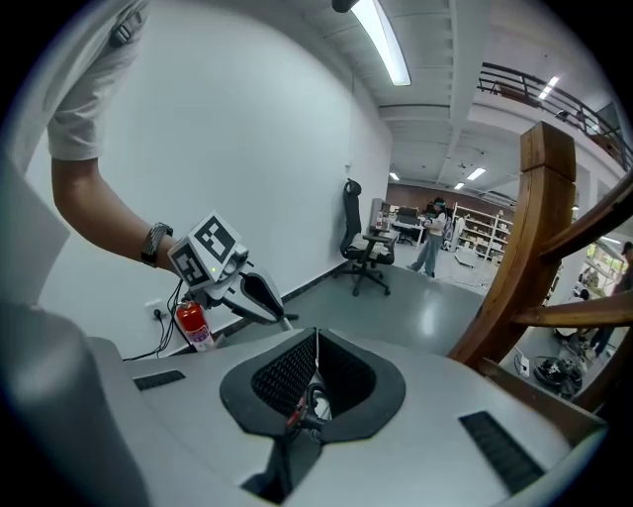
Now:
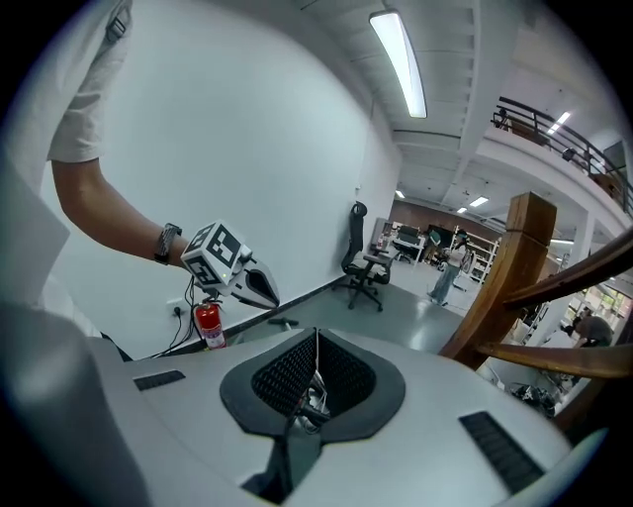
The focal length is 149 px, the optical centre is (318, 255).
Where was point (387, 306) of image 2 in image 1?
[394, 289]
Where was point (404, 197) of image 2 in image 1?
[398, 179]
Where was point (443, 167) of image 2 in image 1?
[435, 141]
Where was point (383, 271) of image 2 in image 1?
[386, 251]
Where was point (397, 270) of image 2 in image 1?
[400, 252]
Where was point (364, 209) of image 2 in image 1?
[357, 187]
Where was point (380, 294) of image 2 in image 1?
[385, 277]
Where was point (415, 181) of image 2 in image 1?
[408, 160]
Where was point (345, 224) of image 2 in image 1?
[339, 205]
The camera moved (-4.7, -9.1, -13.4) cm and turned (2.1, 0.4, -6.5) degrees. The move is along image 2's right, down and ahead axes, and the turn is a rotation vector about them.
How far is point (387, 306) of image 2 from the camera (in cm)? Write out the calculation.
In image 1: (394, 289)
Lens distortion: small
Without the rotation = (394, 289) rotated by (-2.1, -0.4, 6.5) degrees = (389, 303)
Parallax in y = 303 - 306 = -3 px, too small to triangulate
Depth ≈ 181.4 cm
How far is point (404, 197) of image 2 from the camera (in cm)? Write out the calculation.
In image 1: (398, 179)
Lens distortion: too large to triangulate
Depth ≈ 534.6 cm
